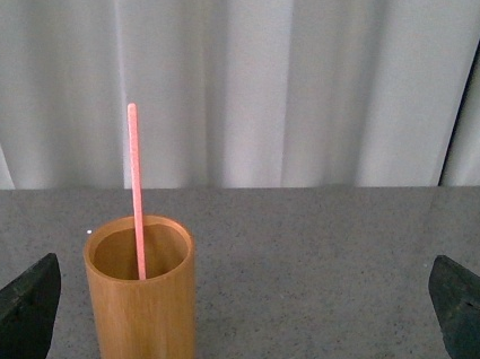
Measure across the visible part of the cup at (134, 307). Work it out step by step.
True size ≈ 7.7 cm
Edges: (92, 309), (194, 305)
Size in pixels = sqrt((194 - 92)^2 + (309 - 305)^2) = 102 px
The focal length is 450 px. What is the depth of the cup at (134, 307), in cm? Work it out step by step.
Depth = focal length * true size / size in pixels = 450 * 7.7 / 102 = 34.0 cm
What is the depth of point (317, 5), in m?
0.525
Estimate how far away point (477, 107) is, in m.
0.599
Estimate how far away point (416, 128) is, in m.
0.612
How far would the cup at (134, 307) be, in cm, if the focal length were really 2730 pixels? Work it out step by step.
Depth = focal length * true size / size in pixels = 2730 * 7.7 / 102 = 206.1 cm
